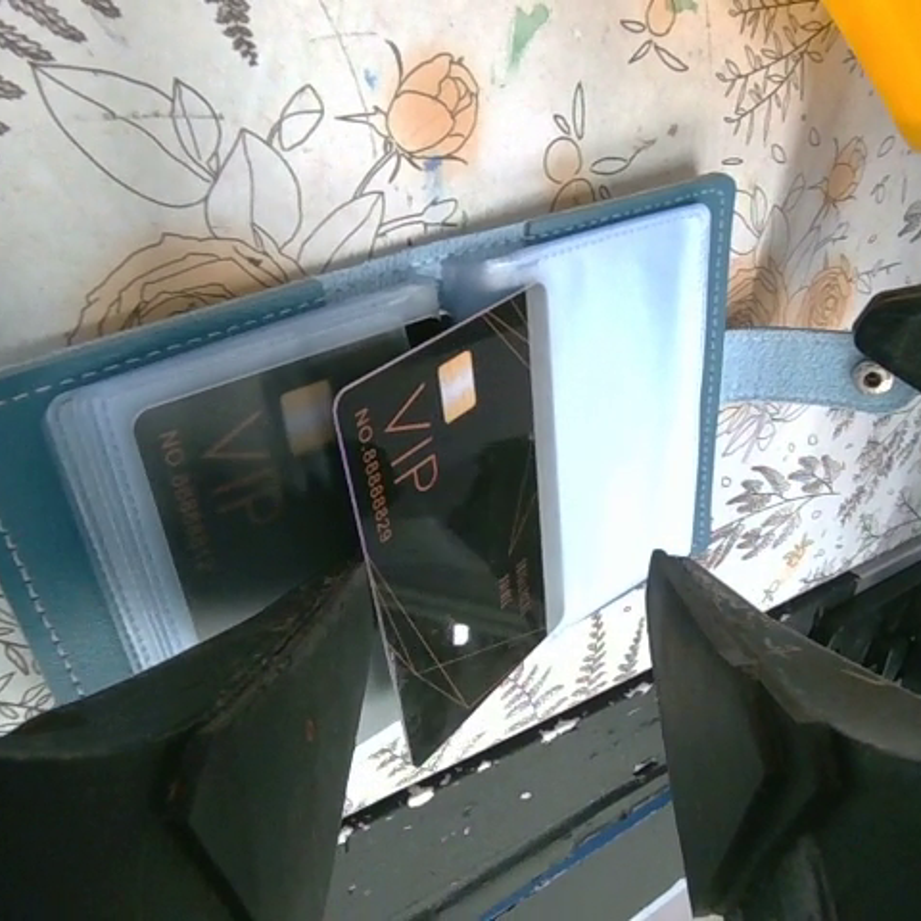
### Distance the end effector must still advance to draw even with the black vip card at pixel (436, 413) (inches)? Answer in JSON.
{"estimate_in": 0.7}

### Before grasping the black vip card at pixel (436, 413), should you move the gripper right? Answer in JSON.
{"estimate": false}

